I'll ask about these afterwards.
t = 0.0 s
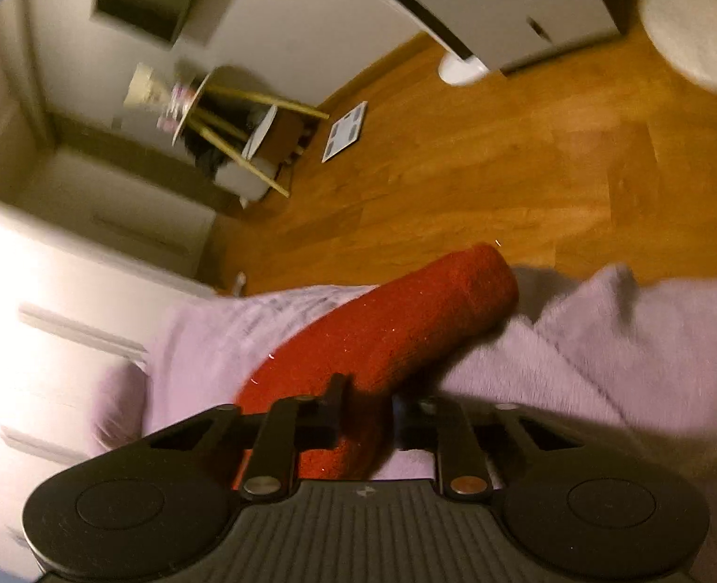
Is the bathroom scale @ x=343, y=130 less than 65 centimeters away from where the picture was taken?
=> No
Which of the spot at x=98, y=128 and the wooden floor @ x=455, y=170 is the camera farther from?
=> The spot at x=98, y=128
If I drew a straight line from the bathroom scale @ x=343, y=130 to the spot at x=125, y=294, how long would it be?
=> About 156.2 centimeters
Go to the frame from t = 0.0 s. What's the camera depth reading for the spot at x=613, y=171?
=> About 59.3 centimeters
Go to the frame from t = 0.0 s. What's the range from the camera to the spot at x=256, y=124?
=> About 183.4 centimeters
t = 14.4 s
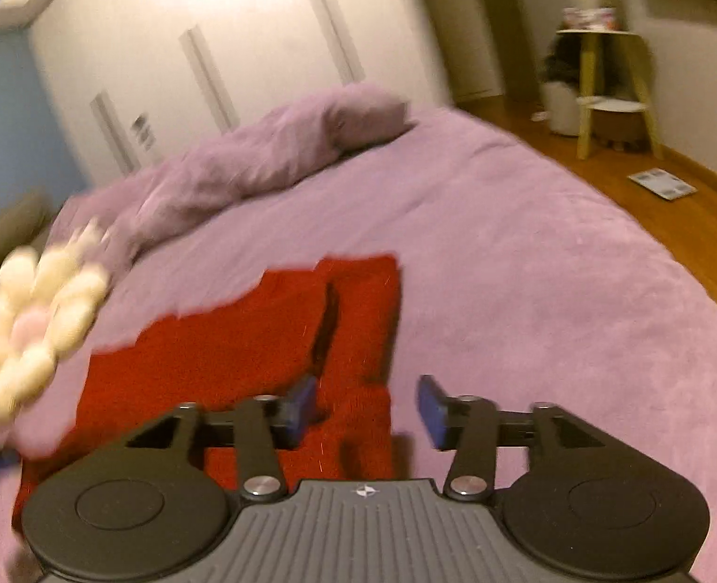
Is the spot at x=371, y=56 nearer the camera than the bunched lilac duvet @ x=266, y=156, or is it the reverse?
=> The bunched lilac duvet @ x=266, y=156
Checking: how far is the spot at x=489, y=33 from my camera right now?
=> About 264.3 centimeters
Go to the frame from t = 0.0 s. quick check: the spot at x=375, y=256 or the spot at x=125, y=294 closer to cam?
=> The spot at x=375, y=256
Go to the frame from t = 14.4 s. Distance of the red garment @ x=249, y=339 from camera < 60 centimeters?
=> Yes
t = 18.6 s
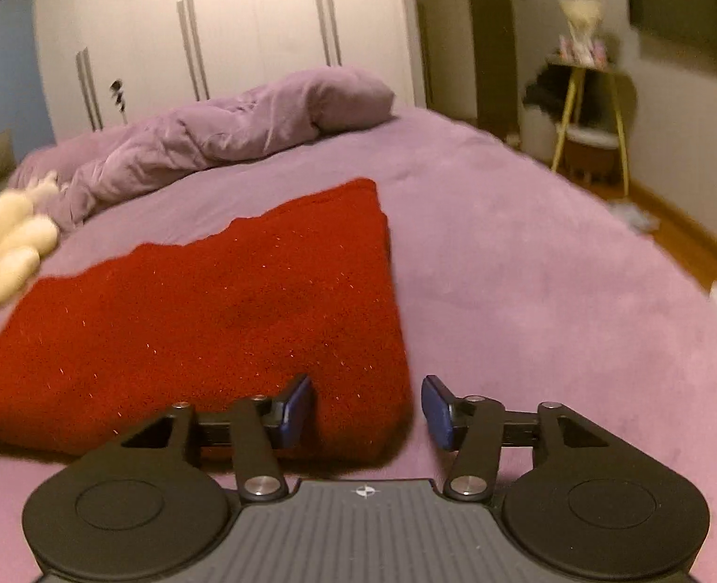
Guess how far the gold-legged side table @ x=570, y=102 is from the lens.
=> About 135.0 centimeters
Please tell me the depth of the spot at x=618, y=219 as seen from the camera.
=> About 30.5 centimeters
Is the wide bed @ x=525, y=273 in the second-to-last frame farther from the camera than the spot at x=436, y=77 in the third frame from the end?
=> No
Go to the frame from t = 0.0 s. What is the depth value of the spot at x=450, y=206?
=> About 97.2 centimeters
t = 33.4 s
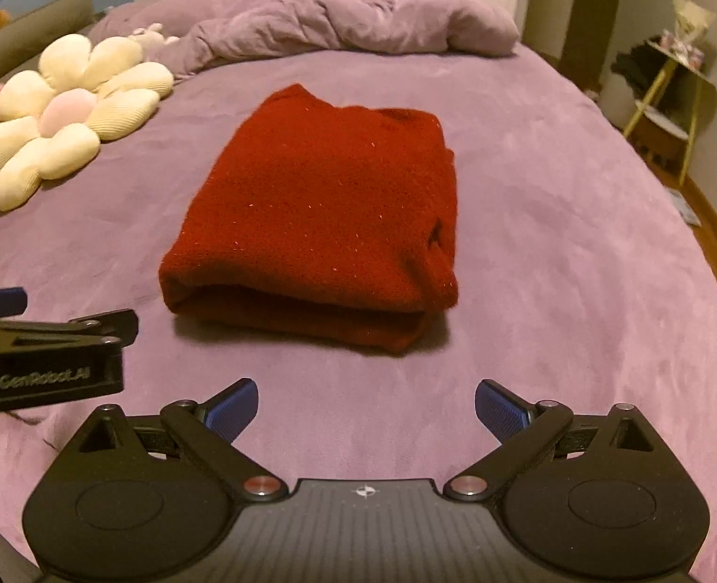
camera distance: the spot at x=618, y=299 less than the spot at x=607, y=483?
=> No
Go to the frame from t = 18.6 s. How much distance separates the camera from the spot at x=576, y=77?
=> About 129.3 centimeters
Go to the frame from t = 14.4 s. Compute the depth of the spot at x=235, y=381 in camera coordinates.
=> About 30.8 centimeters
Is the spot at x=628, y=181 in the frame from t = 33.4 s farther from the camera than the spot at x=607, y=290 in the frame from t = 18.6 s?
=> Yes
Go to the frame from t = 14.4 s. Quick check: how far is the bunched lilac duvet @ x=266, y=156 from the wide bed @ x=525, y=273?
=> About 72.6 centimeters
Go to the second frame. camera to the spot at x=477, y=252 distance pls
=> About 34.8 centimeters
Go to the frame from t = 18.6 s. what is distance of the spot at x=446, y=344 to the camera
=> About 21.3 centimeters
